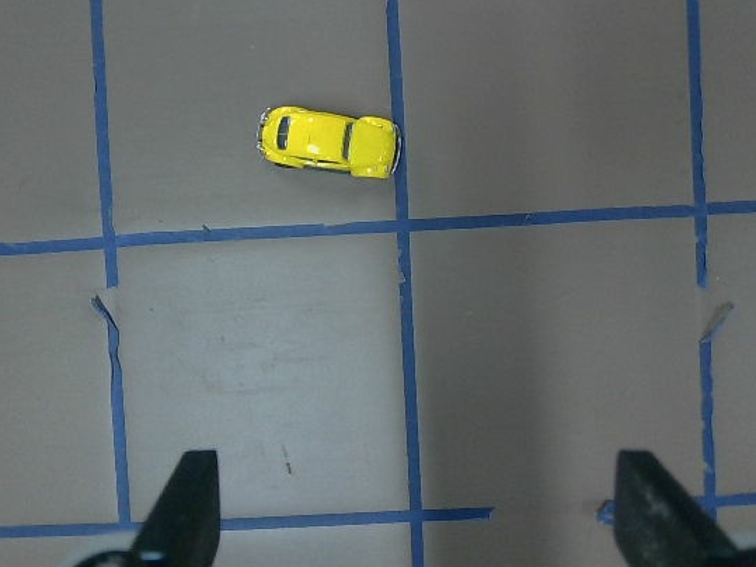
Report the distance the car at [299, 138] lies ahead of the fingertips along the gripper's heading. 34.8 cm
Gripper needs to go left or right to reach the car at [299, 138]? left
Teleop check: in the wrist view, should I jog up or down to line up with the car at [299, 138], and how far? 9.3 cm up
